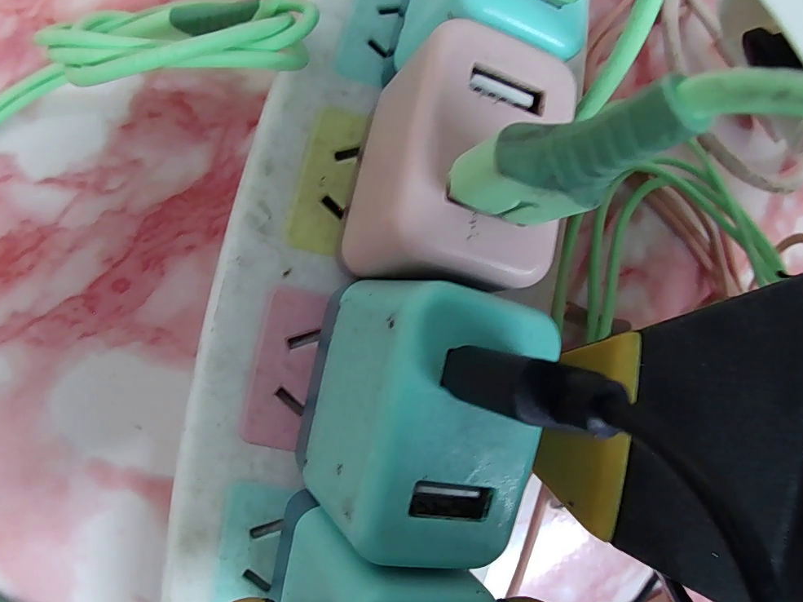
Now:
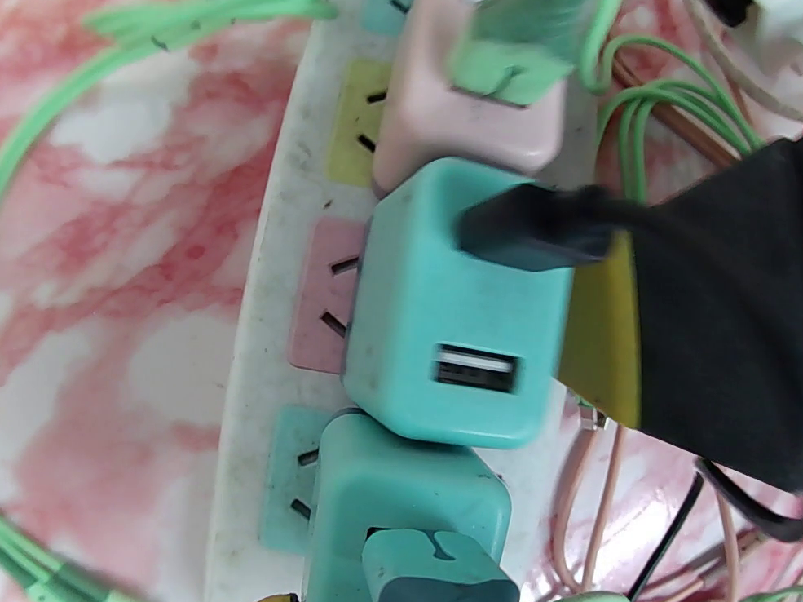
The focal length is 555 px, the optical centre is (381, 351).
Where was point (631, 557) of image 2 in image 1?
out of view
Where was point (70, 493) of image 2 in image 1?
out of view
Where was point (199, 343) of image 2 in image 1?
[119, 381]
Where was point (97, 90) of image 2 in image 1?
[36, 101]
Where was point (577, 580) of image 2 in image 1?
out of view
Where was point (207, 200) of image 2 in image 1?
[137, 230]
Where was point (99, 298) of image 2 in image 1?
[22, 323]
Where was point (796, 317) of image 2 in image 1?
moved
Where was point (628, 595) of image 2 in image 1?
out of view
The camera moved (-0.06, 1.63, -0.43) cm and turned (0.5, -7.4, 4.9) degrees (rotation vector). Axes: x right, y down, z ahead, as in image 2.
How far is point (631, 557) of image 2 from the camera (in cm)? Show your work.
Match in image 1: out of view, so can't triangulate
Estimated depth ≈ 16.2 cm
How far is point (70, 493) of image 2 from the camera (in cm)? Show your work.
Match in image 1: out of view, so can't triangulate
Estimated depth ≈ 14.0 cm
